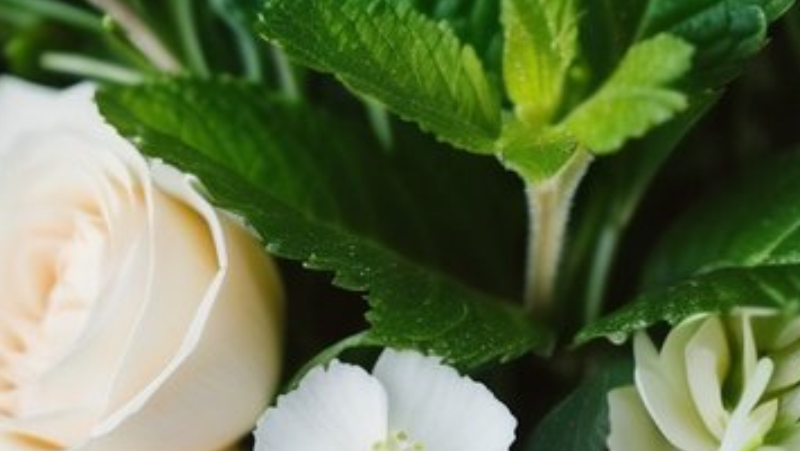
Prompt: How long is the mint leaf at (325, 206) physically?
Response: It comes to about 3.9 cm.

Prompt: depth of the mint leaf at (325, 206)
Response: The camera is 29.9 cm from the mint leaf at (325, 206).

